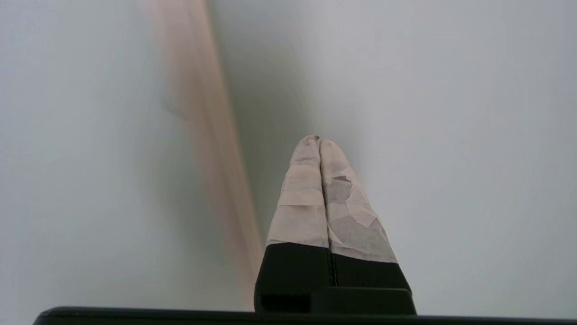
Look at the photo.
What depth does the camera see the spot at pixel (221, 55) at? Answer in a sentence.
The camera sees the spot at pixel (221, 55) at a depth of 15.3 centimetres.
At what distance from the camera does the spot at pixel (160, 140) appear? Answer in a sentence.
The z-distance from the camera to the spot at pixel (160, 140) is 16.3 centimetres.
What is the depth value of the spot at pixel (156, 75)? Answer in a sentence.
In this image, the depth of the spot at pixel (156, 75) is roughly 15.0 centimetres.
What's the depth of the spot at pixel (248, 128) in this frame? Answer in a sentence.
The distance from the camera to the spot at pixel (248, 128) is 17.0 centimetres.
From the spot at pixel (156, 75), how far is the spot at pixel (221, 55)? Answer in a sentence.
The 3D distance between the spot at pixel (156, 75) and the spot at pixel (221, 55) comes to 3.5 centimetres.
